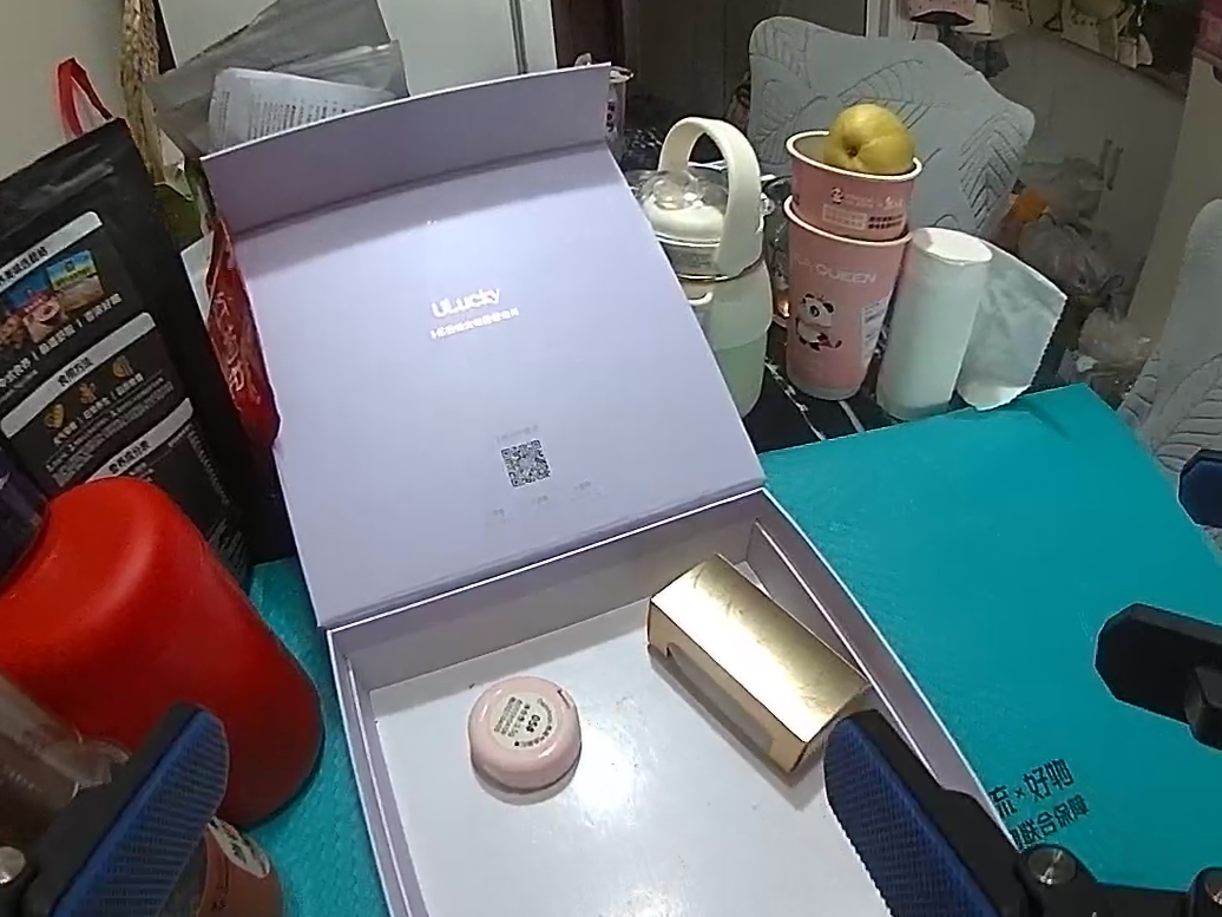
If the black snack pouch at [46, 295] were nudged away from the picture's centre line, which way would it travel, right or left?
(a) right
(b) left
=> b
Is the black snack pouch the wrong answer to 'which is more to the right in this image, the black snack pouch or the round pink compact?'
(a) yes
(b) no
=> a
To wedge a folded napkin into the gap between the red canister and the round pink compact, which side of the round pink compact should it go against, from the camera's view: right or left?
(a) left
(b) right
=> a
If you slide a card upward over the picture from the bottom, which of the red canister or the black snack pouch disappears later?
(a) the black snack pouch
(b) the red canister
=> a
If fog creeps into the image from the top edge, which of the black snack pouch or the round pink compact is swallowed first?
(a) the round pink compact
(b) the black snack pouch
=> b
